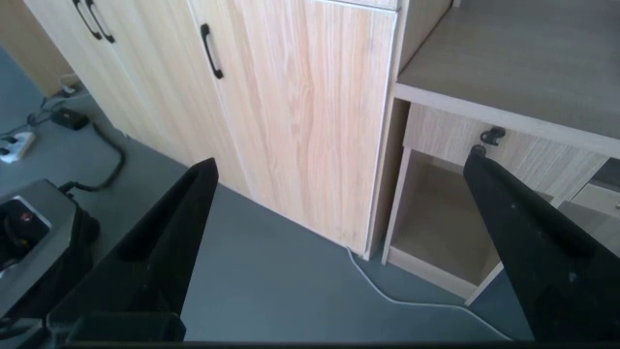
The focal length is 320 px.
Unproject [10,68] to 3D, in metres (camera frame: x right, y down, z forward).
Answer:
(-1.823, -0.688, 1.894)

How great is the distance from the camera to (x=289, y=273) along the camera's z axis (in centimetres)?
106.2

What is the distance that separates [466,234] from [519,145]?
0.54 metres

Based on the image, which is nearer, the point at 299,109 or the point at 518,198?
the point at 518,198

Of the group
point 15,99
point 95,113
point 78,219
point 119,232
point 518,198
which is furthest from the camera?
point 15,99

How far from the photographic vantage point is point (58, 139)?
1543 millimetres

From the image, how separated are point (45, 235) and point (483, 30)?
1348 mm

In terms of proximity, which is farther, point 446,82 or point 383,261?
point 383,261

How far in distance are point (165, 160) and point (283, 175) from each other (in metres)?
0.75

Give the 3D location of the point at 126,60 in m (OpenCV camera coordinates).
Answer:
(-0.541, -0.355, 0.918)

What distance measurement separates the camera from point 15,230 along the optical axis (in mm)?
1024

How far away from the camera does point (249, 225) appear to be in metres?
1.18

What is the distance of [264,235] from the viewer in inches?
45.41

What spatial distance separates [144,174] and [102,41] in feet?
1.96

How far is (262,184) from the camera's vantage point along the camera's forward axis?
1.02 meters

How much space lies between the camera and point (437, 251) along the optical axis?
3.119 feet

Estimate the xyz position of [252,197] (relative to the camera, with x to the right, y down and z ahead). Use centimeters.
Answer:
(-21.0, 5.7, 113.4)

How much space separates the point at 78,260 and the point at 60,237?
10.2 centimetres

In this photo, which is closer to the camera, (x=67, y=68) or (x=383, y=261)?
(x=383, y=261)

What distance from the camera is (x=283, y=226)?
1170mm

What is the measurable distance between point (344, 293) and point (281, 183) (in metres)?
0.41

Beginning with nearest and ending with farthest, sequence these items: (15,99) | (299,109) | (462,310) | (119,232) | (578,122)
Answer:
(578,122) < (299,109) < (462,310) < (119,232) < (15,99)

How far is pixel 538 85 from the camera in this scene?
1.641 ft
